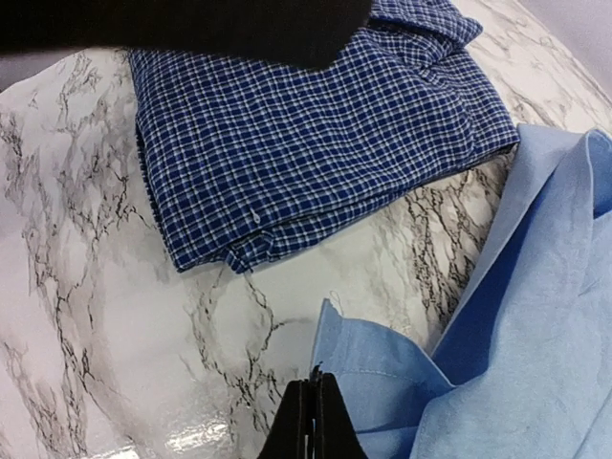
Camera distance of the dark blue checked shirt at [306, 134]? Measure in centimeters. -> I'd say 15.3 centimeters.
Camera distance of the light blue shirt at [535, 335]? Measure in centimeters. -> I'd say 10.8 centimeters.
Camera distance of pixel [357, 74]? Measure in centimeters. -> I'd say 16.2 centimeters.
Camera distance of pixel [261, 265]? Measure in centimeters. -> I'd say 17.4 centimeters.
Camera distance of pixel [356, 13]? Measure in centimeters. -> I'd say 3.8 centimeters.
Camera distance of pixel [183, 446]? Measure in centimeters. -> I'd say 13.6 centimeters.
